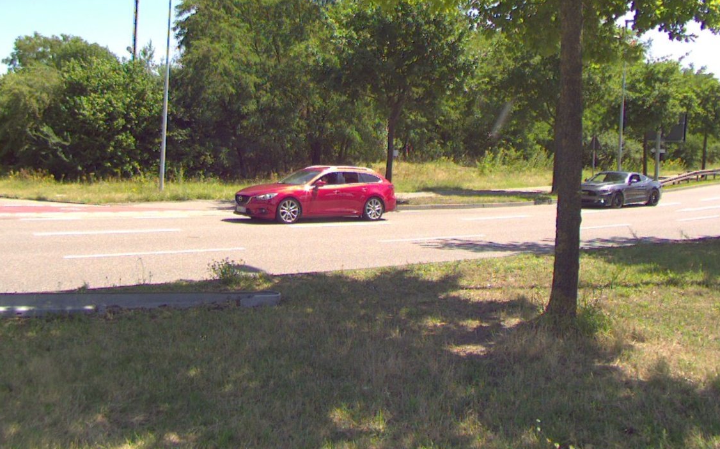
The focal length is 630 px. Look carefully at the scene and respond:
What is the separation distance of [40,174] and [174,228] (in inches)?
555

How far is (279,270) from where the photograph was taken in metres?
7.35

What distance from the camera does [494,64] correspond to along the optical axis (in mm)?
29753

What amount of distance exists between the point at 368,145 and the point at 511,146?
41.9 feet

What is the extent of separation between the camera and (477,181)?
33.2m

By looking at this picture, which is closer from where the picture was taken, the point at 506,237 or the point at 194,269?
the point at 194,269

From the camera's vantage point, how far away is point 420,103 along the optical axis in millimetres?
23419

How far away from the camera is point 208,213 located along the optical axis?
16689 mm

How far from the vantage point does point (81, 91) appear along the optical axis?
26.4 m

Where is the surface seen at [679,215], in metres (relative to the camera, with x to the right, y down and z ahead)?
(9.28, -0.32, 19.97)

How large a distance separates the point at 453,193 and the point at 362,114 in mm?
7766

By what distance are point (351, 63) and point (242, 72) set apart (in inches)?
363

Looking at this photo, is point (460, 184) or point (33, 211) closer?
point (33, 211)

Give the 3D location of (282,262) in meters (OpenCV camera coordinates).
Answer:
(-1.12, 0.53, 8.99)

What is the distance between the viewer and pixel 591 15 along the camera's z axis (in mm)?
6715

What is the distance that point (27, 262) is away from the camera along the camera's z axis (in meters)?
8.13

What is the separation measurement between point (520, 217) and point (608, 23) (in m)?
12.3

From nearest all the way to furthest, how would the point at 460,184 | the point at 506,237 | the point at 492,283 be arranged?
the point at 492,283, the point at 506,237, the point at 460,184

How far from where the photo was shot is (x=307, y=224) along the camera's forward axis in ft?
47.7

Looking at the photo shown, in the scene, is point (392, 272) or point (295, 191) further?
point (295, 191)

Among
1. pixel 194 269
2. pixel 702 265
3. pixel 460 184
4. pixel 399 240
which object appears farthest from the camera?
pixel 460 184

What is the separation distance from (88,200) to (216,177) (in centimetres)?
921

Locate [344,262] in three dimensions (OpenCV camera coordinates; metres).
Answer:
(-0.24, 0.52, 9.33)
